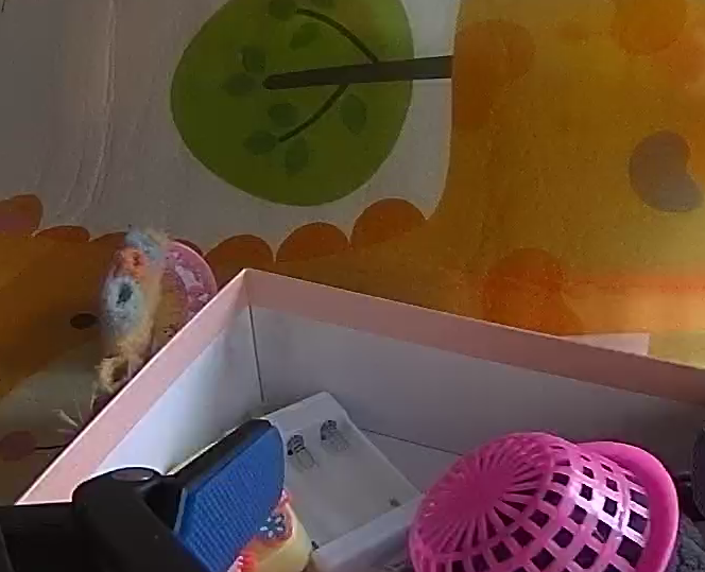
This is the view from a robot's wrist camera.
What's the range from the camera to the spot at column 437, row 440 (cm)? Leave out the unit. 29.7
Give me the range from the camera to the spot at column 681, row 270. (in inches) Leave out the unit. 12.9
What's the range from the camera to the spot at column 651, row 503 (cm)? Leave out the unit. 17.7
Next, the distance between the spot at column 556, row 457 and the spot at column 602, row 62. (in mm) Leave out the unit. 231
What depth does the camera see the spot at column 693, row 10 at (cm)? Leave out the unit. 33.6
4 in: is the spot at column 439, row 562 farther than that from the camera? Yes
